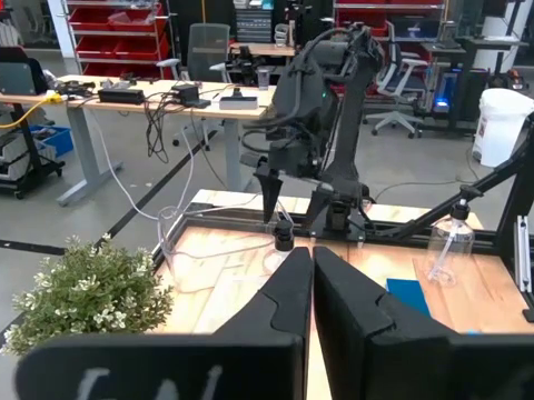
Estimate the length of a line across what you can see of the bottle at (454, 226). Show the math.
True size: about 20.3 cm
Opposite edges: (441, 284), (464, 185)
Size in pixels = sqrt((464 - 441)^2 + (284 - 185)^2) = 102 px
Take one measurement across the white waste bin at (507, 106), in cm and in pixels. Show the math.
True size: about 64.5 cm
Opposite edges: (479, 160), (514, 91)
Size in pixels = sqrt((514 - 479)^2 + (160 - 91)^2) = 77 px
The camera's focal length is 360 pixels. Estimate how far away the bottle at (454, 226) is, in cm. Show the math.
Distance from the camera = focal length * true size / size in pixels = 360 * 20.3 / 102 = 71.6 cm
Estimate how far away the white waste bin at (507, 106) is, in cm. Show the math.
Distance from the camera = focal length * true size / size in pixels = 360 * 64.5 / 77 = 301.6 cm
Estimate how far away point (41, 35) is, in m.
5.29
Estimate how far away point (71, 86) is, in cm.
239.6
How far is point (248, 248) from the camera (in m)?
0.81
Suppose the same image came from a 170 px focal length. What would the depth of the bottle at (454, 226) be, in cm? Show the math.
Distance from the camera = focal length * true size / size in pixels = 170 * 20.3 / 102 = 33.8 cm
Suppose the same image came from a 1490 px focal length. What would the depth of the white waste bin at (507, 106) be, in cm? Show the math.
Distance from the camera = focal length * true size / size in pixels = 1490 * 64.5 / 77 = 1248.1 cm
